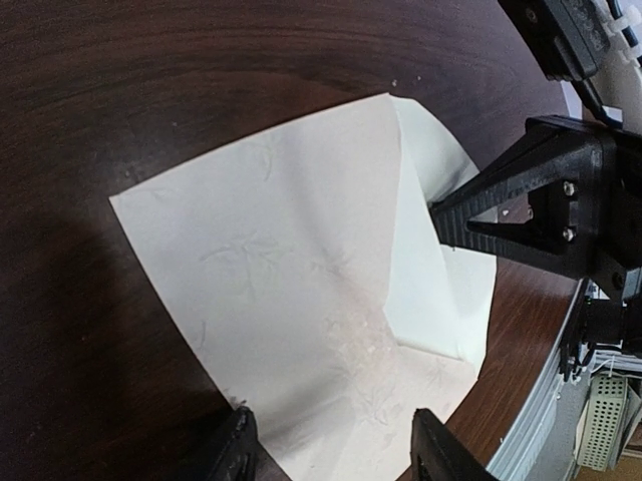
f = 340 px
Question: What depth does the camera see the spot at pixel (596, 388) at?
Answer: ~520 mm

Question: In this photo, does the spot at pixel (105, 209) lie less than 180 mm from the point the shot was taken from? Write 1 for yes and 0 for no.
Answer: 1

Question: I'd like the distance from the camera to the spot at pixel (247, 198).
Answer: ~96 mm

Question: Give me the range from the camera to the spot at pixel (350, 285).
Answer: ~119 mm

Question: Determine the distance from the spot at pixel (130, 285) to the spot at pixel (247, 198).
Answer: ~41 mm

